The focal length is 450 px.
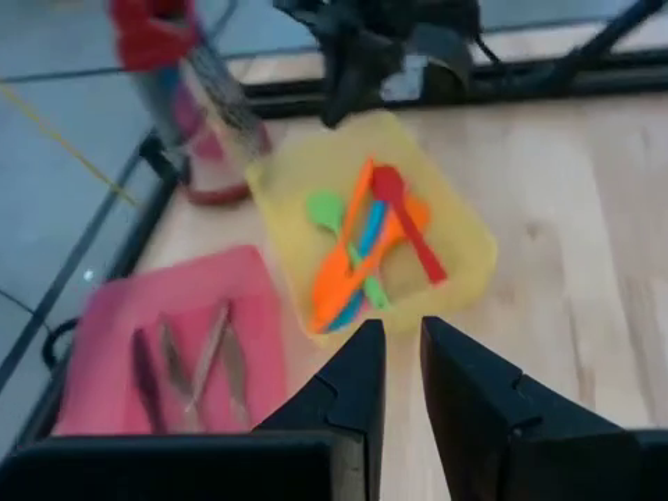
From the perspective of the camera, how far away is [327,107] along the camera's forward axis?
1.258 ft

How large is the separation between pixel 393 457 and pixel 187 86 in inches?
16.26

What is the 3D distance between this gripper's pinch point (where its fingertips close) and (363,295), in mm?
341

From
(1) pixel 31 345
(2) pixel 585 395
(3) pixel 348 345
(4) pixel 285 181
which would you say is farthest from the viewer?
(1) pixel 31 345

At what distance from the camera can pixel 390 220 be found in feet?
1.626

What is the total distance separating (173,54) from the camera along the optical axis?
451 millimetres

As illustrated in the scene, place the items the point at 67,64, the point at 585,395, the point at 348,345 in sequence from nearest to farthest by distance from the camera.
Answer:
the point at 348,345
the point at 585,395
the point at 67,64

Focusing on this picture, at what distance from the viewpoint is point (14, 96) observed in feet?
9.574

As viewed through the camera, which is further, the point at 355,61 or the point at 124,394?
the point at 124,394

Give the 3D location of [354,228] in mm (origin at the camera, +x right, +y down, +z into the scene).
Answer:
(23, -24, 509)

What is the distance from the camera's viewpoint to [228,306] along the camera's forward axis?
48.6 centimetres

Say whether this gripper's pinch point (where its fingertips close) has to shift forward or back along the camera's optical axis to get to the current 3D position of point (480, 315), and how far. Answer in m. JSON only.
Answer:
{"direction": "forward", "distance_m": 0.308}

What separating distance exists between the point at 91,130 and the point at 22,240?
74.2 cm

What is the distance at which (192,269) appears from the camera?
46.1 cm

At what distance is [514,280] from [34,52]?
390.1 centimetres

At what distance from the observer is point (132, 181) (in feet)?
6.865

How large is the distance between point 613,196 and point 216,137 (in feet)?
1.463

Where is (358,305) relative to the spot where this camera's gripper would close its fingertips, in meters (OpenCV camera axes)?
(0.009, 0.034, 0.333)

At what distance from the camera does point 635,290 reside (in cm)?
39.6

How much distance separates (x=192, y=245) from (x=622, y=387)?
472 mm

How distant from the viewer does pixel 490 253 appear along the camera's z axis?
395 millimetres

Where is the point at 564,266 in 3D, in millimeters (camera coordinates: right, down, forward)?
(224, 16, 427)

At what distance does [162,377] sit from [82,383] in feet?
0.225

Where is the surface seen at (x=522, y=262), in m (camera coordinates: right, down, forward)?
(0.188, 0.012, 0.441)

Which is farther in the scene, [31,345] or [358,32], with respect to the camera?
[31,345]

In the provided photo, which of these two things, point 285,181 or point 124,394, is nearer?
point 124,394

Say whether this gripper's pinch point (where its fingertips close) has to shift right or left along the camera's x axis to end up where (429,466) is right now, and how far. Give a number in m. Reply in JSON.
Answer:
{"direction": "right", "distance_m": 0.060}
